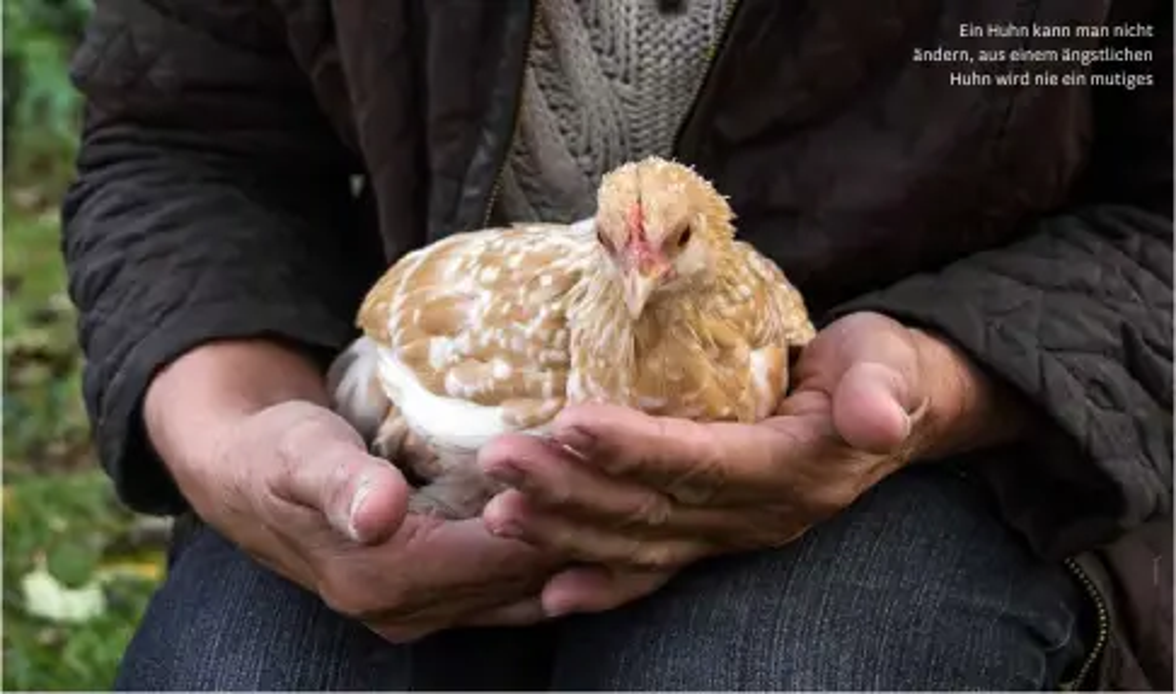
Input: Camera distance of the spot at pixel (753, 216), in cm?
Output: Maybe 127.9 centimeters.
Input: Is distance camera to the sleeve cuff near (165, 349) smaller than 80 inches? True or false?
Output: True.
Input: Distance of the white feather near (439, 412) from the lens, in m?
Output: Looks like 1.160 meters.
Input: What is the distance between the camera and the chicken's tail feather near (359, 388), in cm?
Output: Roughly 126.4 centimeters from the viewpoint.
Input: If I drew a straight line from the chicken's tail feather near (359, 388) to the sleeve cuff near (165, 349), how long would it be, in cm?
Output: About 10.8 centimeters, straight-line.
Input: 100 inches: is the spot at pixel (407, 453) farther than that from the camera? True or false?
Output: False.
